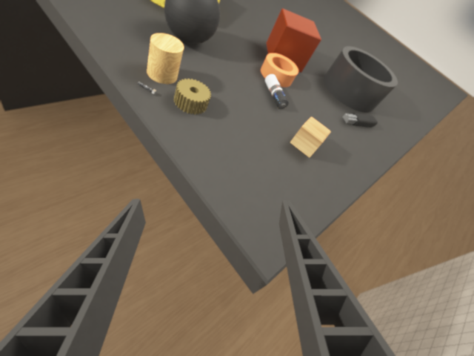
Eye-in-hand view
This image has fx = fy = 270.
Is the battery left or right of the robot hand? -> right
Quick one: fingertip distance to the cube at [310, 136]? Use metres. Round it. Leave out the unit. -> 0.18
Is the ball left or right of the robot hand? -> left
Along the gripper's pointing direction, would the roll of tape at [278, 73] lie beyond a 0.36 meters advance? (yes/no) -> no
